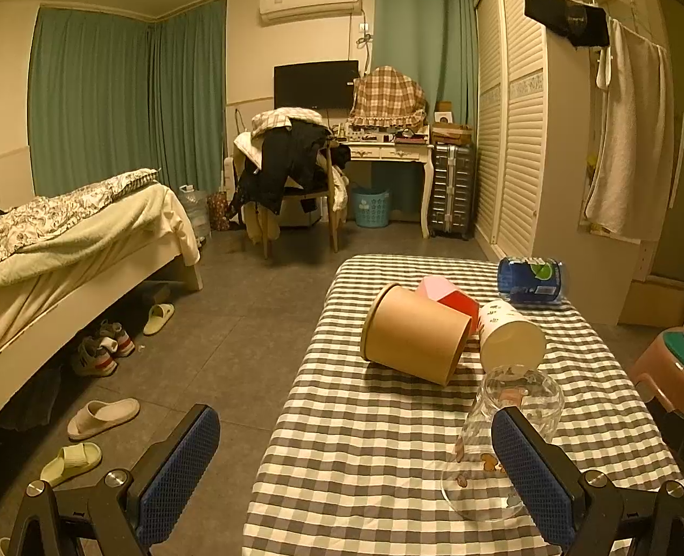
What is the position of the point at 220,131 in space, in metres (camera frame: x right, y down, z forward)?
(-1.197, -1.474, 2.907)

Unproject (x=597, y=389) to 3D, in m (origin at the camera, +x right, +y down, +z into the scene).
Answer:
(0.277, 0.113, 0.265)

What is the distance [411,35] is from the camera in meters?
2.186

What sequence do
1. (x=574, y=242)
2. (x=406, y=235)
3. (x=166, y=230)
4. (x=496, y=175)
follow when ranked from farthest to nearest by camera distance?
(x=406, y=235)
(x=496, y=175)
(x=166, y=230)
(x=574, y=242)

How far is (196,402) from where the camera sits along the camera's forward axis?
37.47 inches

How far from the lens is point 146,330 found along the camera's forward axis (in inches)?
51.79

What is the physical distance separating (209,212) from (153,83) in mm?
1762

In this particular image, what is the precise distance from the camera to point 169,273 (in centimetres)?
166.9

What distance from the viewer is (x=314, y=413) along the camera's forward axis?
278mm

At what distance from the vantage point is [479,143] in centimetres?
233.9

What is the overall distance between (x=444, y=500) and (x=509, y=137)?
2007 millimetres

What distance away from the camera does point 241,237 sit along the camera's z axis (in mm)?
2561

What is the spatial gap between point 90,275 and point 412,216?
2.355 meters

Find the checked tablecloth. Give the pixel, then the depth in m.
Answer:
[384,484], 0.205 m

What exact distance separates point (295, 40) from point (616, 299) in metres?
3.041

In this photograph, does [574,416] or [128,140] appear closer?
[574,416]

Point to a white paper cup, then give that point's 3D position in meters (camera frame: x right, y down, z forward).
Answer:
[510, 336], at (0.164, 0.054, 0.288)

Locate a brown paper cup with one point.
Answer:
[413,341]

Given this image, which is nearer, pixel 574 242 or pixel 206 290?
pixel 574 242

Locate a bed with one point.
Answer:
[44, 269]

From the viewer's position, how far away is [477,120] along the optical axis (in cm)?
235.6

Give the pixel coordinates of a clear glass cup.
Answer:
(477, 439)
